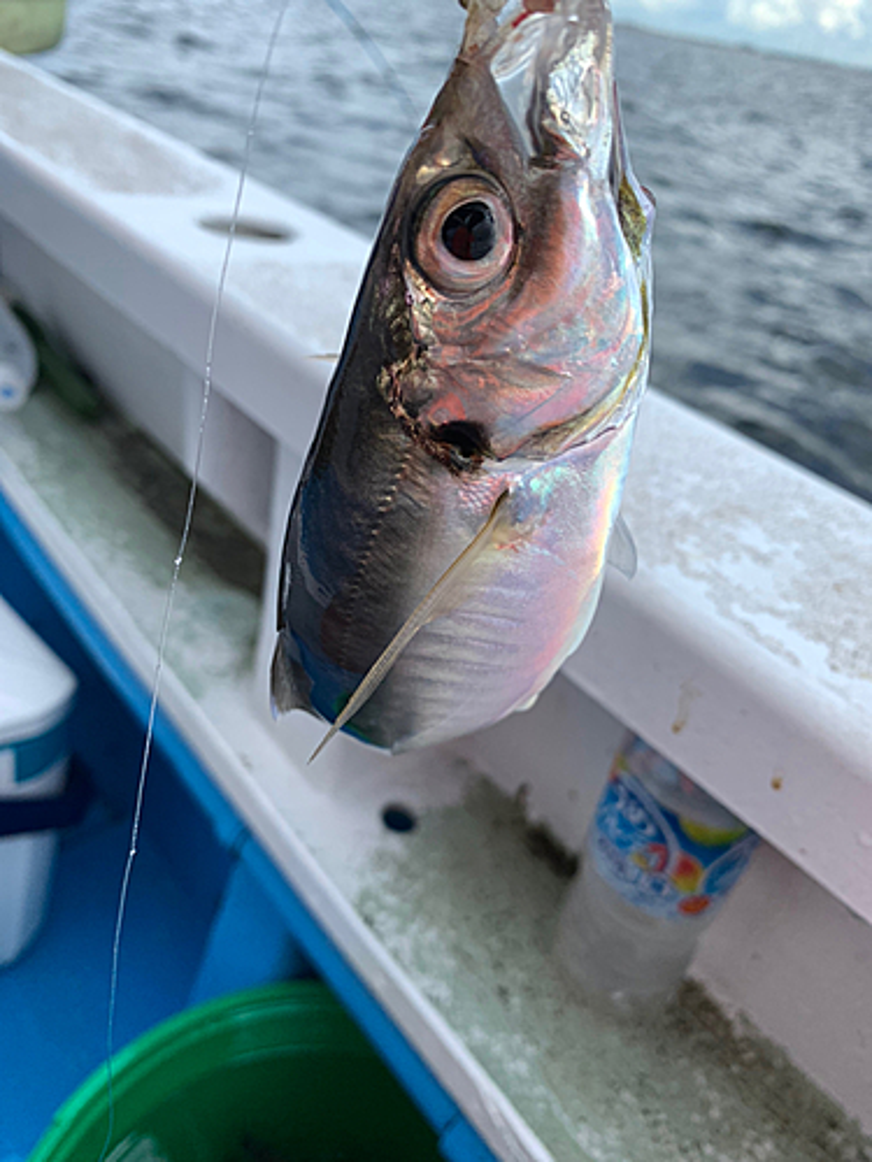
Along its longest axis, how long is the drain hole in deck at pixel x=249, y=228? 5.6 cm
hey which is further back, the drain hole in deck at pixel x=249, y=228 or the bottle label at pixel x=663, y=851 the drain hole in deck
